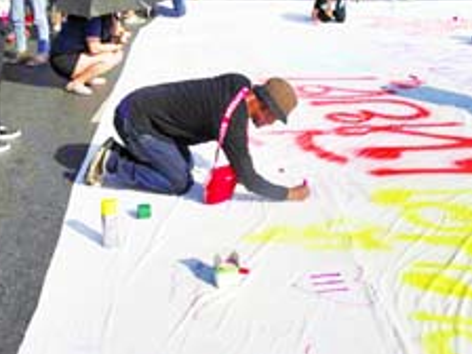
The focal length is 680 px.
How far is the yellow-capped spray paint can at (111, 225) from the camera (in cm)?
323.6
